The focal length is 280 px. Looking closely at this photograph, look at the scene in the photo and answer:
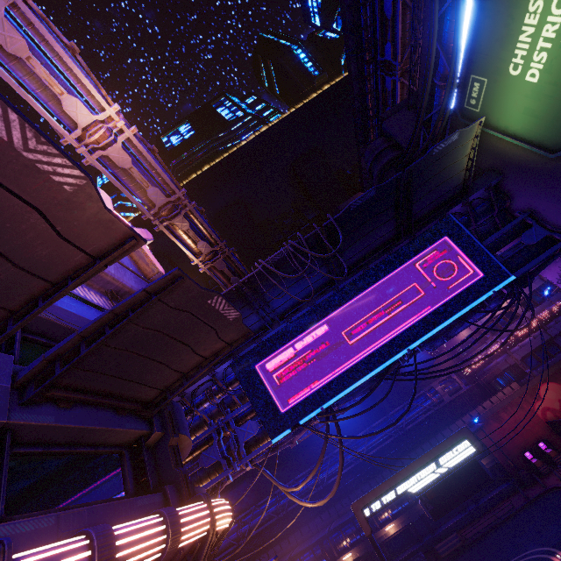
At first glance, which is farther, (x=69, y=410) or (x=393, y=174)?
(x=393, y=174)

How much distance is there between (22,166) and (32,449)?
597 cm

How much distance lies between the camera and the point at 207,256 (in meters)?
20.7

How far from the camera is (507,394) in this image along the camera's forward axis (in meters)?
29.3

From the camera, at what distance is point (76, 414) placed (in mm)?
6797

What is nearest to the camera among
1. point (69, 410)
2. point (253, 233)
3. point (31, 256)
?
point (31, 256)

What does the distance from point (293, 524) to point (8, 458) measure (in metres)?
37.6

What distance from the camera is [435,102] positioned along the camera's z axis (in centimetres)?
1669

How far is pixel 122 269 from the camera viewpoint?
1093 centimetres

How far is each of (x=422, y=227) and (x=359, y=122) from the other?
129 ft

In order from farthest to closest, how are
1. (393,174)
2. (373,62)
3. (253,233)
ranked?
(253,233), (373,62), (393,174)

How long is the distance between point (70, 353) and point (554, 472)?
111ft

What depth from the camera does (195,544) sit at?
22.8 ft

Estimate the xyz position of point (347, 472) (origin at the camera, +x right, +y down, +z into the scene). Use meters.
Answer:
(7.70, 22.00, 32.22)

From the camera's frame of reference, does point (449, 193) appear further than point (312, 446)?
No

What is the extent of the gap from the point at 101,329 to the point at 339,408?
13.4 metres

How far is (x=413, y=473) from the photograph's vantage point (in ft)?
34.3

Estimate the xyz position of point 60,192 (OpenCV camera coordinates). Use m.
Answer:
(-3.13, -1.26, 4.00)

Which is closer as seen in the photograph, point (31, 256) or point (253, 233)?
point (31, 256)

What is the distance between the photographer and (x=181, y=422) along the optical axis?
1039 cm

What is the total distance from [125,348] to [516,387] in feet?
123

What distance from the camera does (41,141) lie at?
11.5 ft

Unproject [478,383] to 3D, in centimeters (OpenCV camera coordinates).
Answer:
(2359, 1229, 3347)
